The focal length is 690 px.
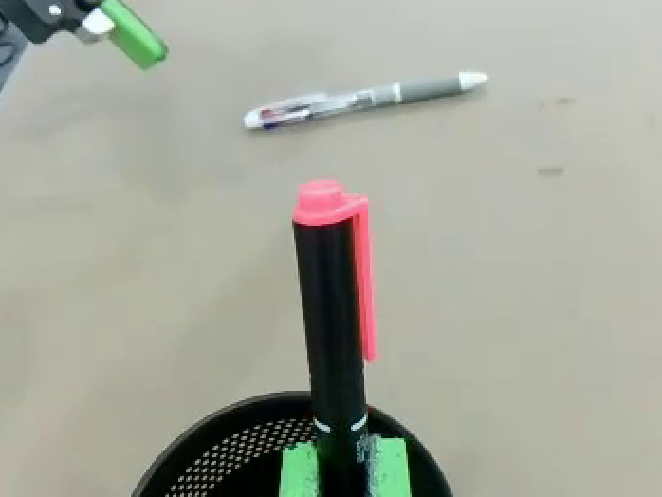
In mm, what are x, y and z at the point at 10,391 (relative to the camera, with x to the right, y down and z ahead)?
(-163, 69, 317)

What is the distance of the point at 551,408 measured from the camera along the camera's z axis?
24.9 cm

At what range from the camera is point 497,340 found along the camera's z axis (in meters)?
0.274

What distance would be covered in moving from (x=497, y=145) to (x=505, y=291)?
0.312ft

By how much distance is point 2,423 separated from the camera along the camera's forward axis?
0.305 m

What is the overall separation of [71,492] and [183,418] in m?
0.061

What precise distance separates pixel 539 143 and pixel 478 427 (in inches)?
6.40

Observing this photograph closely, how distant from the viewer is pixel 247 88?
1.428 feet

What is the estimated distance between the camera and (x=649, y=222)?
295 mm

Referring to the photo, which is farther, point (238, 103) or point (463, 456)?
point (238, 103)

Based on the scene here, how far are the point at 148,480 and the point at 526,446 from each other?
0.476 ft

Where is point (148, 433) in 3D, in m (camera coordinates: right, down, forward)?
(-0.079, 0.078, 0.282)

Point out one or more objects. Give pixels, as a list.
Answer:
- red cap [325,203]

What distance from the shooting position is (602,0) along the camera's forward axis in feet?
1.386

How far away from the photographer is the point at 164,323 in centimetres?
32.2

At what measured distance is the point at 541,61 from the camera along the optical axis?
39.0 centimetres

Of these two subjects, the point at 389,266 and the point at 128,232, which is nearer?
the point at 389,266

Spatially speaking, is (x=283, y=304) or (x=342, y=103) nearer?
(x=283, y=304)
